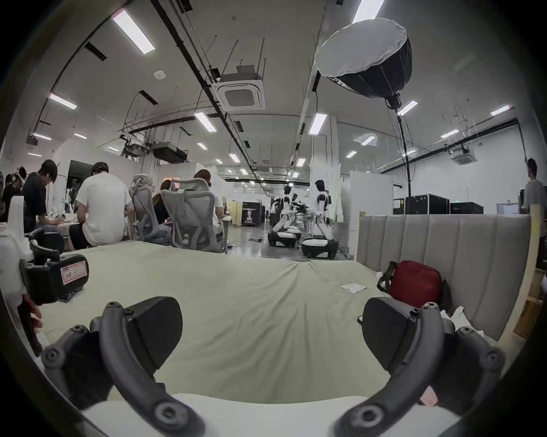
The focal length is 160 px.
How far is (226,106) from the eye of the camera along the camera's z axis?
3062 mm

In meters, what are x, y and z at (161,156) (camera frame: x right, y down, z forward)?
(-4.868, -2.722, 5.660)

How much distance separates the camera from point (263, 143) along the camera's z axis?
736.7 centimetres

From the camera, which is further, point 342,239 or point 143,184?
point 342,239

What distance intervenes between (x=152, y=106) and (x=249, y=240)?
6529 millimetres

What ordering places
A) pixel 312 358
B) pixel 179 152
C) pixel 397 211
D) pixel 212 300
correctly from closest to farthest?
pixel 312 358 < pixel 212 300 < pixel 397 211 < pixel 179 152

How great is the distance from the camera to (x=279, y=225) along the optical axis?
13.332 ft

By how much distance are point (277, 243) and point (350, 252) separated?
1741mm

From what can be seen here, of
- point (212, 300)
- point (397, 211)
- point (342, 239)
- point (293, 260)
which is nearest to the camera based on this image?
point (212, 300)

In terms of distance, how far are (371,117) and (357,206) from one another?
4.77 meters

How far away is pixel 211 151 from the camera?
23.996ft

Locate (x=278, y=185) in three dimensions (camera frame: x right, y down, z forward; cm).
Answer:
(22.3, -159.8, 773.3)

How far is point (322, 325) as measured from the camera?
394mm

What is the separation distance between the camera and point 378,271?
2.637 feet

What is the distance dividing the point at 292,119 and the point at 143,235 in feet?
21.04

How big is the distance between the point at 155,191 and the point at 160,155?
170.9cm

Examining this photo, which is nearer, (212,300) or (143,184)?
(212,300)

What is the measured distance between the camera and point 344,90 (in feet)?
12.66

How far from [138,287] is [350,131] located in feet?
25.94

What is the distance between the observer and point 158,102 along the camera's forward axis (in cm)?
408.5

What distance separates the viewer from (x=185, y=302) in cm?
44.8

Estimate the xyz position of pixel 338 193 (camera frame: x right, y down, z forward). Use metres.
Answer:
(1.586, -0.609, 3.711)

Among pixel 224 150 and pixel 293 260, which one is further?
pixel 224 150
